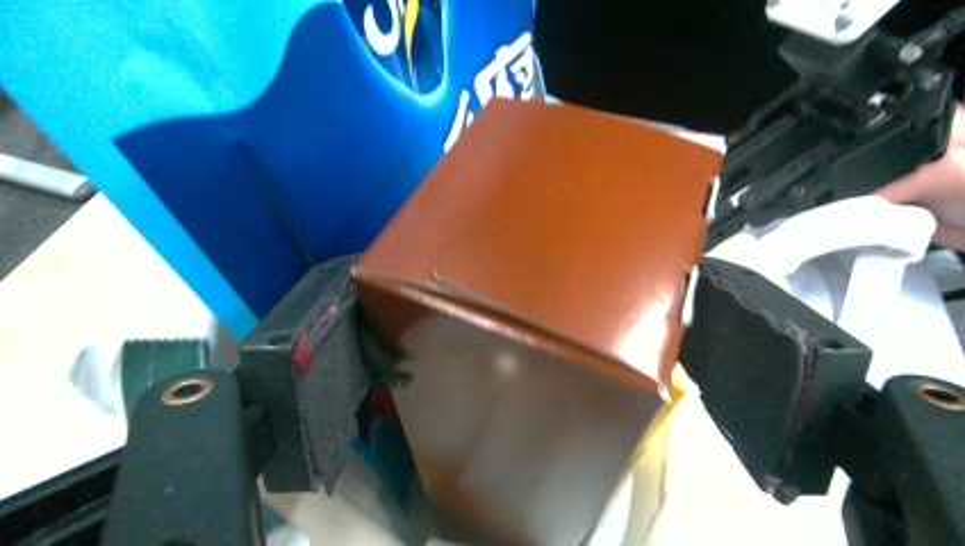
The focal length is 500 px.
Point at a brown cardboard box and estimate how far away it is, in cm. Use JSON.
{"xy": [524, 269], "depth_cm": 7.5}
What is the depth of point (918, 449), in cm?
5.5
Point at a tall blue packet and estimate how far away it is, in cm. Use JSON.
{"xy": [256, 119], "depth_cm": 8.0}
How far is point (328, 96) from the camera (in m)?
0.096
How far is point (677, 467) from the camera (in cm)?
18.6
